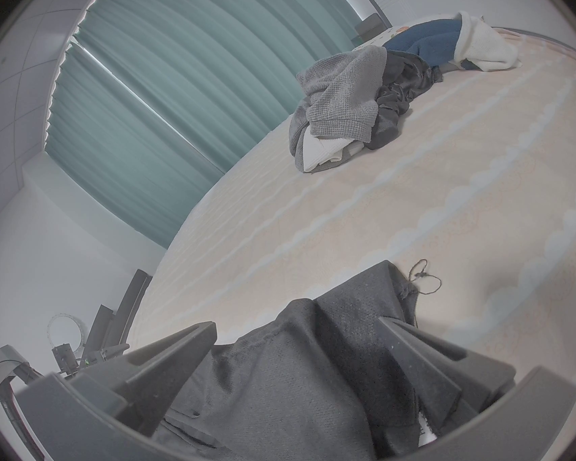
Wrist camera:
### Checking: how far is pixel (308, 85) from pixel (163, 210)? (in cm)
Around 214.1 centimeters, point to point.

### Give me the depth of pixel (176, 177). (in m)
It's about 1.510 meters away.

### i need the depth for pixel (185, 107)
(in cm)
Roughly 110.0 centimeters.

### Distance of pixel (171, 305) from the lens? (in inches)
It's roughly 15.5 inches from the lens.

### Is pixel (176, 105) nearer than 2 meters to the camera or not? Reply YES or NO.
YES.

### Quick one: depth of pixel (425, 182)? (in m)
About 0.129 meters.

